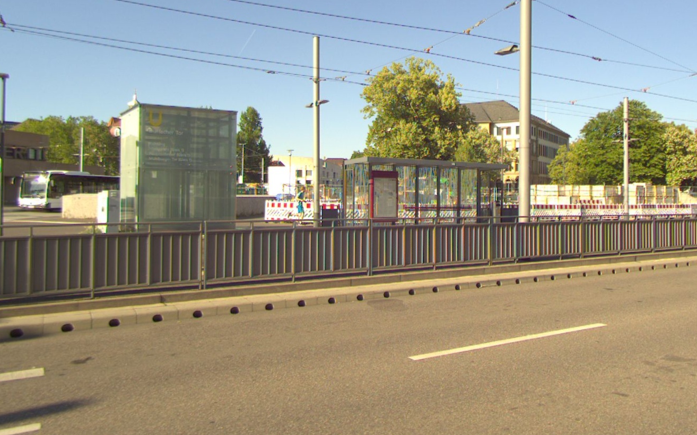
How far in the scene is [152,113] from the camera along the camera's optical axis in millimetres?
17474

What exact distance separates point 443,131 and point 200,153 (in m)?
57.9

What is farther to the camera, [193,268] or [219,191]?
[219,191]

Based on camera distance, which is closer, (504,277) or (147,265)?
(147,265)

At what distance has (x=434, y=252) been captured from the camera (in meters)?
9.85

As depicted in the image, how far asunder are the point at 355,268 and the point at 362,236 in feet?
1.94

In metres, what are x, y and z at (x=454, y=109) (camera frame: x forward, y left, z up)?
(77.57, -15.98, 15.60)

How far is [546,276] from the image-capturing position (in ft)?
34.0

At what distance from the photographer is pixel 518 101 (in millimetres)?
11041

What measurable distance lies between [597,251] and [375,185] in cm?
1058

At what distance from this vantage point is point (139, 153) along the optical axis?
56.9 ft

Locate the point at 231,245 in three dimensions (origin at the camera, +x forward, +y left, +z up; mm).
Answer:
(7985, 1769, -402)

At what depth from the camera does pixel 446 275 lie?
9.53m

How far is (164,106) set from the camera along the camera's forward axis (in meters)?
17.7

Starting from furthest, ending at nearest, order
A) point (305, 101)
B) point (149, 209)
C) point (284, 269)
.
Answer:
point (305, 101), point (149, 209), point (284, 269)

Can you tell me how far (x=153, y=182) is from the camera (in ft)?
57.8

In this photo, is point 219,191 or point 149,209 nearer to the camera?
point 149,209

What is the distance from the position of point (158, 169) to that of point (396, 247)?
11.2 m

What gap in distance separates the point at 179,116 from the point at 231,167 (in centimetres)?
251

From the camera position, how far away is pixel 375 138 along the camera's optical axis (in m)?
75.1

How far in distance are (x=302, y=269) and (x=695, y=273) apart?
320 inches

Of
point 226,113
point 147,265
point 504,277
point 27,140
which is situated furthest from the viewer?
point 27,140

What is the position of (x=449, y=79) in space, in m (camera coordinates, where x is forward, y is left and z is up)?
(74.32, -14.58, 19.20)
